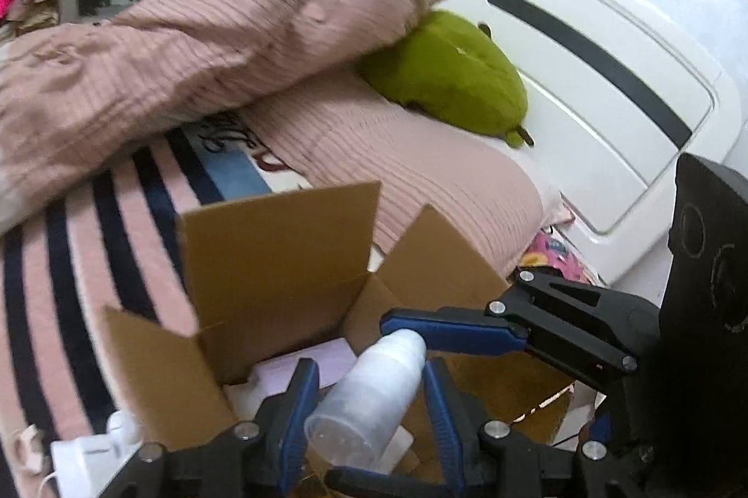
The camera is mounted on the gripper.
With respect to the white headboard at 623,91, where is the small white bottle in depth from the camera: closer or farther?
Closer

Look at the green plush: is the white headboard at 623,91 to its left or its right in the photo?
Right

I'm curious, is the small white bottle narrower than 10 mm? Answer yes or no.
No

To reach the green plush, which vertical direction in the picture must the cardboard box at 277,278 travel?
Up

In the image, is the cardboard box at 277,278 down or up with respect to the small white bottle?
Up

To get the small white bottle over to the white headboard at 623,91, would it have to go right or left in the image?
Right

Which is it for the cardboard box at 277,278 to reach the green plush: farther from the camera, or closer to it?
Farther

